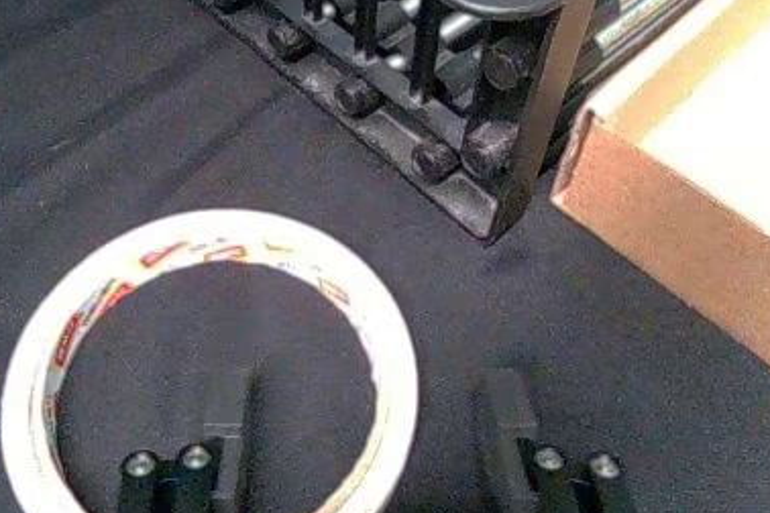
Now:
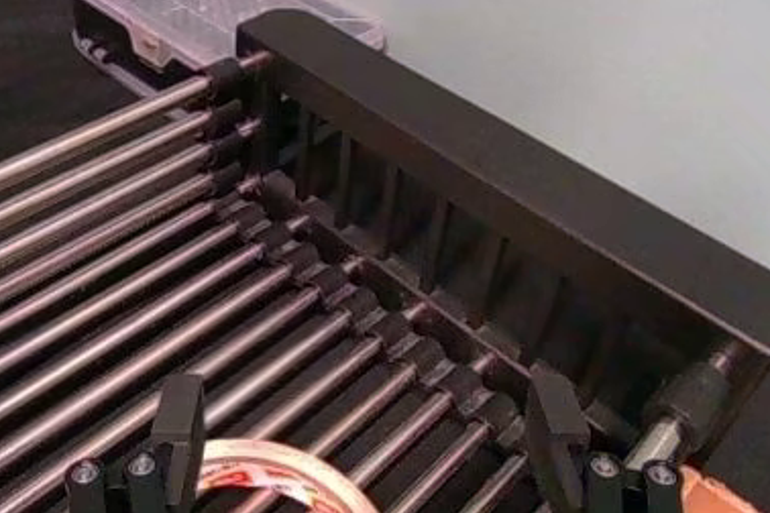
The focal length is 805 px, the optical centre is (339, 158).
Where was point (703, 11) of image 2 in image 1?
out of view
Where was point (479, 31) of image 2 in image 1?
out of view
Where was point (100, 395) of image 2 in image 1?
out of view
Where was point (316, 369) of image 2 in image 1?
out of view
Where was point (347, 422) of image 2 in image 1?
out of view
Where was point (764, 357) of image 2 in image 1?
out of view
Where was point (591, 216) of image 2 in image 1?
out of view
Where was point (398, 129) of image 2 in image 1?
out of view
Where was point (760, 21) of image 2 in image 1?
out of view
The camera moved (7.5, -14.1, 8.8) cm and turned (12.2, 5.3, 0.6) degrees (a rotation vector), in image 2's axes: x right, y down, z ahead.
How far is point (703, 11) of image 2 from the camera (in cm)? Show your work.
Match in image 1: out of view, so can't triangulate
Estimated depth ~ 28.9 cm
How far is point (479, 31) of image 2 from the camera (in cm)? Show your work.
Match in image 1: out of view, so can't triangulate
Estimated depth ~ 36.6 cm
